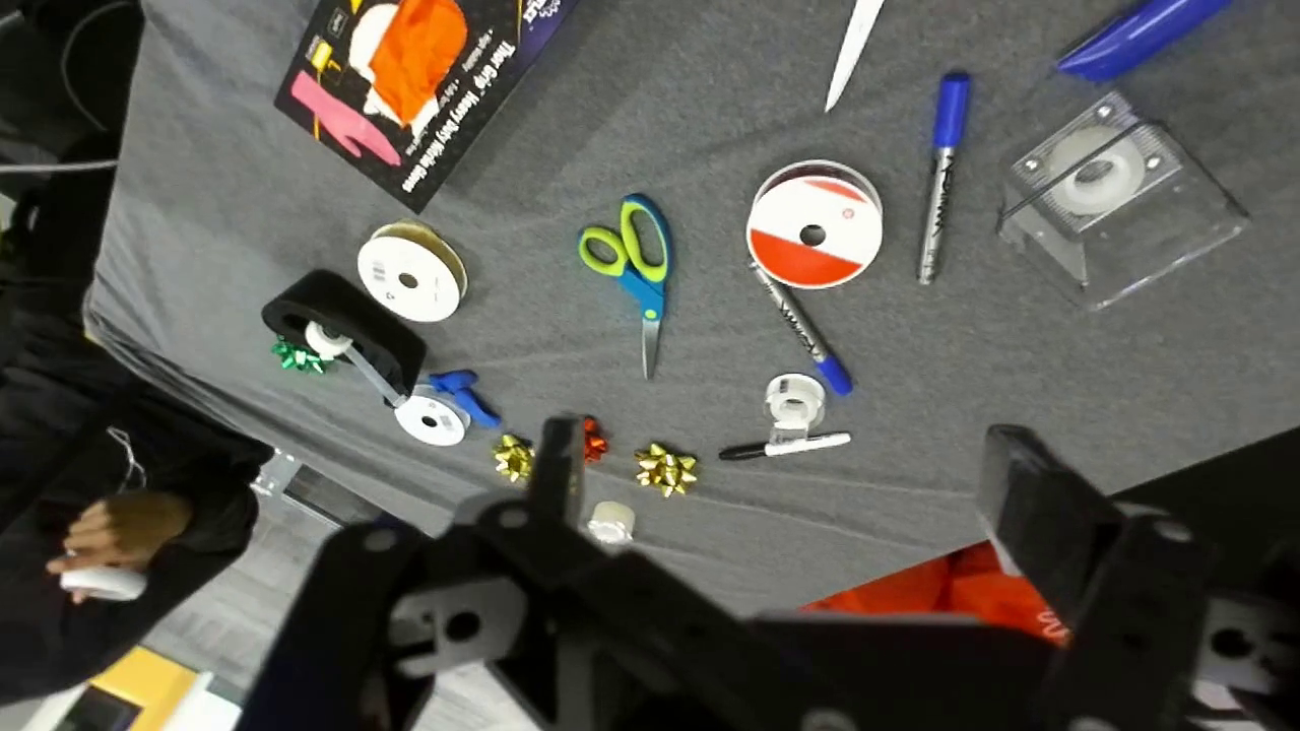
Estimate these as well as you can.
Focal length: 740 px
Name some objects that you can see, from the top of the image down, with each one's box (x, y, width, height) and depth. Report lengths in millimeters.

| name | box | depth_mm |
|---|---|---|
| blue marker | [917, 72, 54, 212] | 511 |
| red and white ribbon spool | [746, 160, 137, 129] | 591 |
| green and blue scissors | [578, 194, 94, 186] | 663 |
| gold ribbon spool | [371, 219, 97, 82] | 683 |
| blue marker | [749, 261, 104, 135] | 684 |
| black tape dispenser | [262, 270, 165, 137] | 733 |

